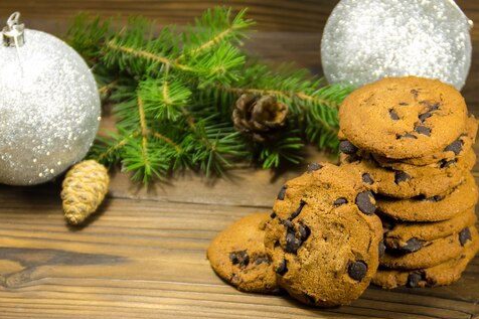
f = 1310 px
Input: How much length does the pine cone at (x=84, y=190) have?
Output: 1.3 in
Input: Compute the real length of the stack of cookies.
Output: 3.9 in
Input: Do you know how wide the pine cone at (x=84, y=190) is?
Output: 0.9 in
Input: Does the leaning cookie at (x=324, y=236) fit in 2 in of space side to side? (Y/N)
Output: N
Input: Depth reading at the pine cone at (x=84, y=190)?
Output: 26.2 in
